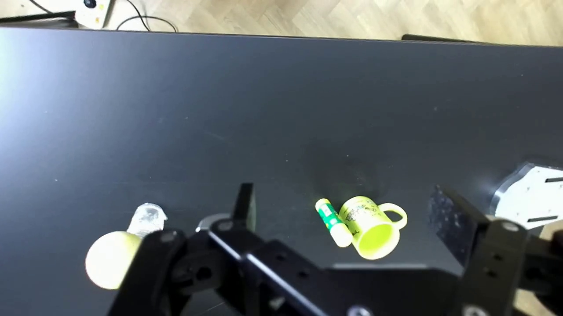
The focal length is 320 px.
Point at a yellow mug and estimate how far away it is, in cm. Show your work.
Pixel: (374, 229)
Edge pixels: (364, 196), (390, 251)
Size in pixels = √((390 - 364)² + (251 - 196)²) = 61 px
True size ≈ 11.6 cm
Distance from the camera = focal length × true size / size in pixels = 320 × 11.6 / 61 = 60.9 cm
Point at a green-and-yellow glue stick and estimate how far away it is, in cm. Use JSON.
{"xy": [341, 234], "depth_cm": 56.8}
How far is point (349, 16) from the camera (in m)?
1.373
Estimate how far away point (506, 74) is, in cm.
63.3
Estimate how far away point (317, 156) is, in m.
0.605
